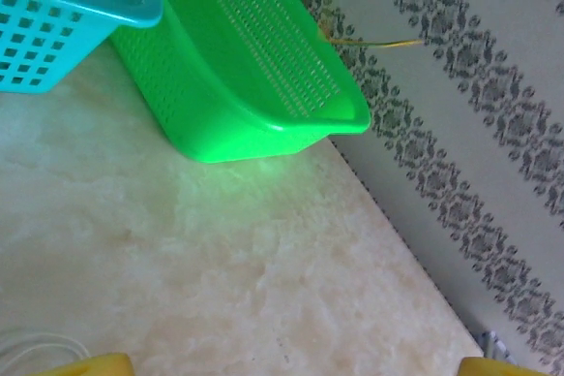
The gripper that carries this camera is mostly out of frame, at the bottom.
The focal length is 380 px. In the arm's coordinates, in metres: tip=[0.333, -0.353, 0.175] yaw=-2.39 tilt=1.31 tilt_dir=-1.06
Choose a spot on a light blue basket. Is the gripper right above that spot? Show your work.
Light blue basket: at (39, 39)
Going straight down, the gripper lands: below the image
Error right in the image ≈ -0.120 m
Error up in the image ≈ 0.195 m
Image right, in the arm's axes = (cos(yaw), sin(yaw)) = (cos(-2.39), sin(-2.39)) = (-0.731, -0.683)
Image up, in the arm's axes = (-sin(yaw), cos(yaw)) = (0.683, -0.731)
Move = error right × image right + error up × image up = -0.120 × (-0.731, -0.683) + 0.195 × (0.683, -0.731) = (0.221, -0.061) m
New position = tip + move = (0.333, -0.353) + (0.221, -0.061) = (0.554, -0.414) m
Distance to move = √(0.221² + (-0.061)²) = 0.229 m
Lined up (within 0.02 m)? 0.229 ≥ 0.02, so no
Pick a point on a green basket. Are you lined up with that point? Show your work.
Green basket: at (241, 79)
Going straight down, the gripper lands: below the image
Error right in the image ≈ 0.028 m
Error up in the image ≈ 0.425 m
Image right, in the arm's axes = (cos(yaw), sin(yaw)) = (cos(-2.39), sin(-2.39)) = (-0.731, -0.683)
Image up, in the arm's axes = (-sin(yaw), cos(yaw)) = (0.683, -0.731)
Move = error right × image right + error up × image up = 0.028 × (-0.731, -0.683) + 0.425 × (0.683, -0.731) = (0.270, -0.330) m
New position = tip + move = (0.333, -0.353) + (0.270, -0.330) = (0.603, -0.683) m
Distance to move = √(0.270² + (-0.330)²) = 0.426 m
Lined up (within 0.02 m)? 0.426 ≥ 0.02, so no
